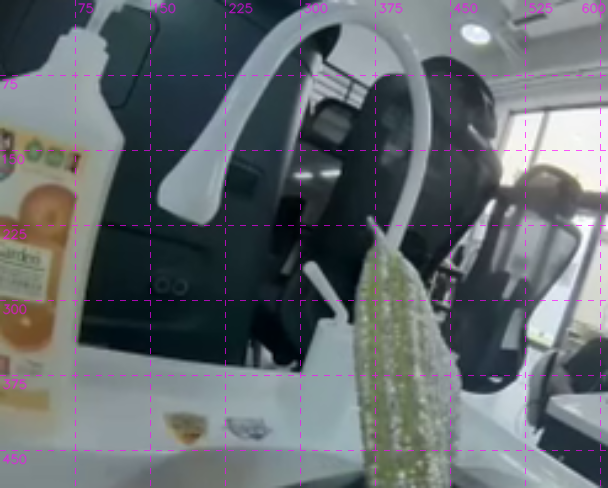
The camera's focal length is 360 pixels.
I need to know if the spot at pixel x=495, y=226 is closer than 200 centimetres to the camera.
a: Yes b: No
a
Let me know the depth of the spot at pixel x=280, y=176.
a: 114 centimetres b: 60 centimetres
b
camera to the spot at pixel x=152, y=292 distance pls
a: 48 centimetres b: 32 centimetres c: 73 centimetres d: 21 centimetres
a
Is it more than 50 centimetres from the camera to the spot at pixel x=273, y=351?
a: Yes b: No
a
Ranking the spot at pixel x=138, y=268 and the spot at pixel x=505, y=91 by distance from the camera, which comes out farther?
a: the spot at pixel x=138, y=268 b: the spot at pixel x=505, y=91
b
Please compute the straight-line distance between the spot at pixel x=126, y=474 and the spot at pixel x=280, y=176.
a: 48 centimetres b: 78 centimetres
a
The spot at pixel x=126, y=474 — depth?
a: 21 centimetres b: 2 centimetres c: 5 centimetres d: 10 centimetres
a
